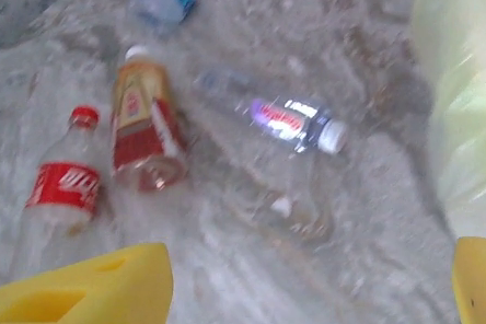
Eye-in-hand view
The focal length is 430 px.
> need to line the fingers up with the red label near (62,183), which way, left or right? Answer in a sentence.
Relative to the end effector, the red label near (62,183) falls on the left.
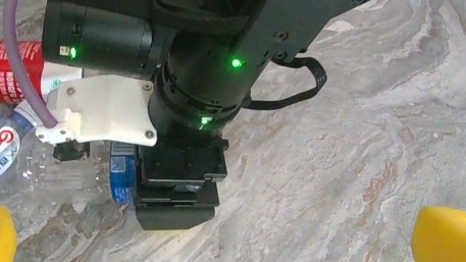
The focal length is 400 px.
> need to line the fingers up with the red label near (3,88), which way, left or right? Answer in a sentence.
Relative to the end effector, the red label near (3,88) falls on the left.
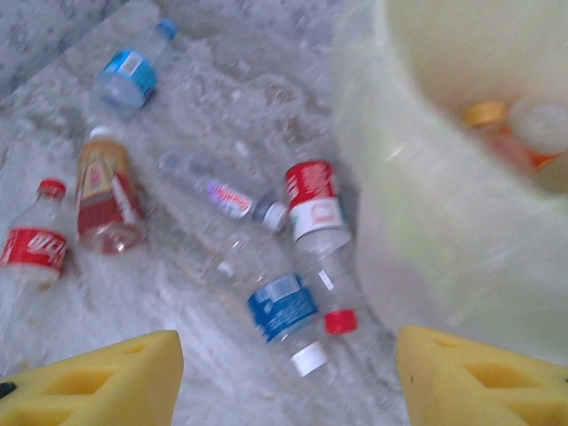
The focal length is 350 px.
> need to line the fingers up with the red label near (42,248), which way, left or right? Answer in a sentence.
Relative to the end effector, the red label near (42,248) falls on the left.
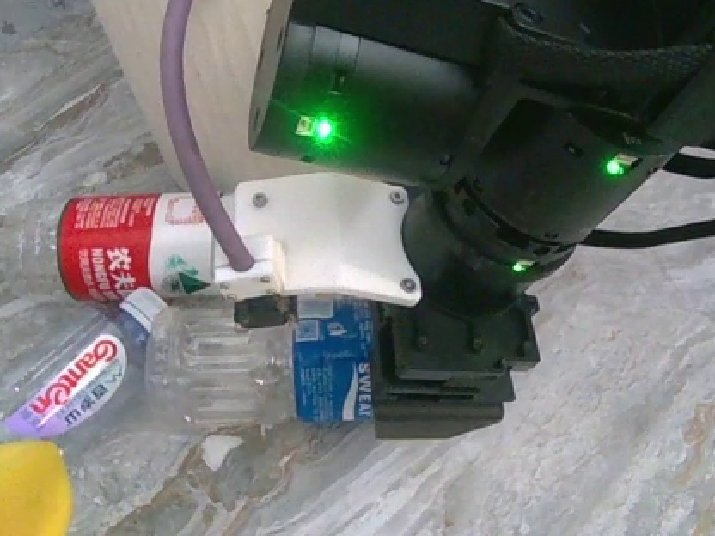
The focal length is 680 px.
> need to line the fingers up with the red label near (103,231), which way, left or right? Answer in a sentence.
Relative to the end effector, the red label near (103,231) falls on the left.
